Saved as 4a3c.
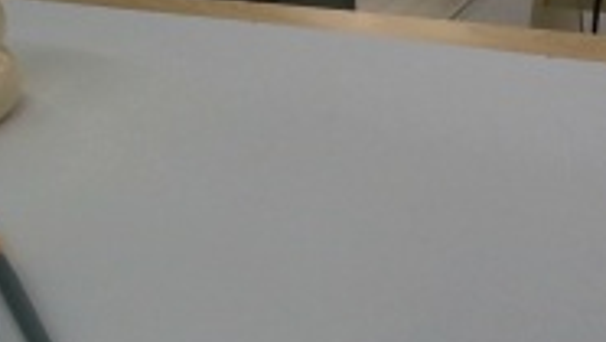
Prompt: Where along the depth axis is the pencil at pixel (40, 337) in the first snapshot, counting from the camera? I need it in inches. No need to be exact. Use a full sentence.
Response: The pencil at pixel (40, 337) in the first snapshot lies at roughly 9in from the camera.

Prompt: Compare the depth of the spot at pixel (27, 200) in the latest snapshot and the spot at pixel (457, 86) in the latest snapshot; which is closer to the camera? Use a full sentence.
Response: Of the spot at pixel (27, 200) in the latest snapshot and the spot at pixel (457, 86) in the latest snapshot, nearest the camera position is the spot at pixel (27, 200) in the latest snapshot.

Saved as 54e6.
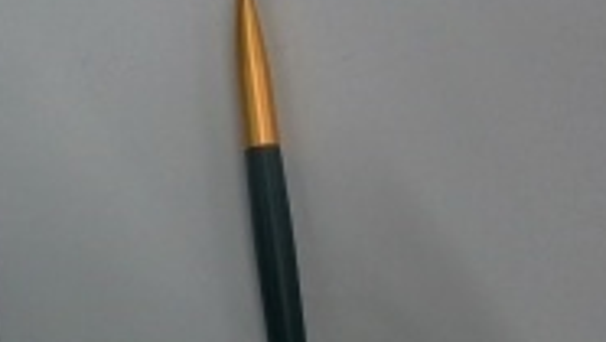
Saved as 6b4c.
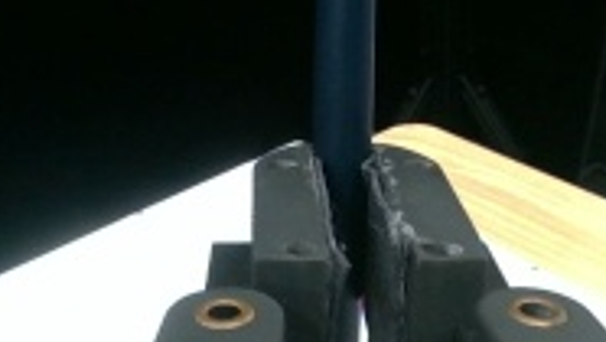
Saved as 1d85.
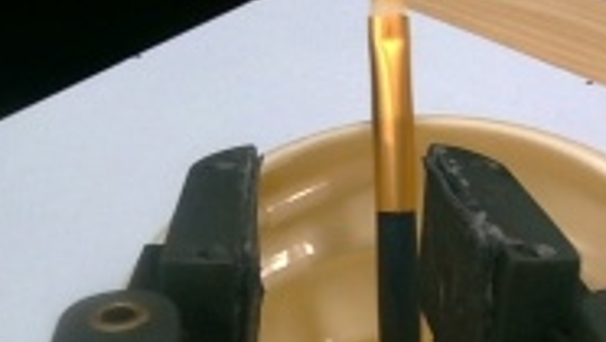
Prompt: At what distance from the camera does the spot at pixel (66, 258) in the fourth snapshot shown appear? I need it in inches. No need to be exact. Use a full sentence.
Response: Judging by eye, the spot at pixel (66, 258) in the fourth snapshot shown is 11in from the camera.

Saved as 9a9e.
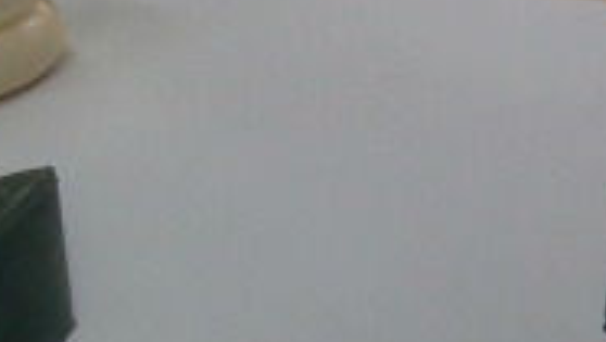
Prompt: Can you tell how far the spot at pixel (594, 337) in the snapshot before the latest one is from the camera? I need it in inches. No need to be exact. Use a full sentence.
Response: Seen from the camera, the spot at pixel (594, 337) in the snapshot before the latest one lies at a depth of 3in.

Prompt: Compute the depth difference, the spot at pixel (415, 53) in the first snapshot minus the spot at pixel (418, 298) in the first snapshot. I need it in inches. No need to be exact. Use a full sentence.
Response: The camera's distance to the spot at pixel (415, 53) in the first snapshot is greater than its distance to the spot at pixel (418, 298) in the first snapshot by 8in.

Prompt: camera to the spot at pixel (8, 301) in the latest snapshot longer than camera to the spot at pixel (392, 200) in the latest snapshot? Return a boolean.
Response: False

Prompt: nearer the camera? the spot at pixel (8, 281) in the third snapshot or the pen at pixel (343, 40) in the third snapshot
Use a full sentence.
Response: Comparing the spot at pixel (8, 281) in the third snapshot with the pen at pixel (343, 40) in the third snapshot, the nearer to the camera is the pen at pixel (343, 40) in the third snapshot.

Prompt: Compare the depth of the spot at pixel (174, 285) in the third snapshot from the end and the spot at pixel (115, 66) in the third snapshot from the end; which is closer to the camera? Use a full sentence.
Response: Comparing how far the spot at pixel (174, 285) in the third snapshot from the end and the spot at pixel (115, 66) in the third snapshot from the end are from the camera, the nearer is the spot at pixel (174, 285) in the third snapshot from the end.

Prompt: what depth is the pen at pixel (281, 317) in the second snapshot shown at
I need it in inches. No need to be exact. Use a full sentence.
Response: Measured from the camera, the pen at pixel (281, 317) in the second snapshot shown is 6in away.

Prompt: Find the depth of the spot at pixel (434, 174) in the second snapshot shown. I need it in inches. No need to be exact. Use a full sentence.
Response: The camera's distance to the spot at pixel (434, 174) in the second snapshot shown comes out to 6in.

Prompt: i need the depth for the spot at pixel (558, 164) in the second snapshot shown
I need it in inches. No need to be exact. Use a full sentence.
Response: The scene depth at the spot at pixel (558, 164) in the second snapshot shown is 6in.

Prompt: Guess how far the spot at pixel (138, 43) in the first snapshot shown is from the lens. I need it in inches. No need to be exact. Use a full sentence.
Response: The distance from the camera to the spot at pixel (138, 43) in the first snapshot shown is 19in.

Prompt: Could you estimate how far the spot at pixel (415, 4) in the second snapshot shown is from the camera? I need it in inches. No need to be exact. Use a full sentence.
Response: The camera is separated from the spot at pixel (415, 4) in the second snapshot shown by 6in.

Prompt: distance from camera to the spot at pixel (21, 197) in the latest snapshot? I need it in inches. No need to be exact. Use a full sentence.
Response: Relative to the camera, the spot at pixel (21, 197) in the latest snapshot sits at a depth of 4in.

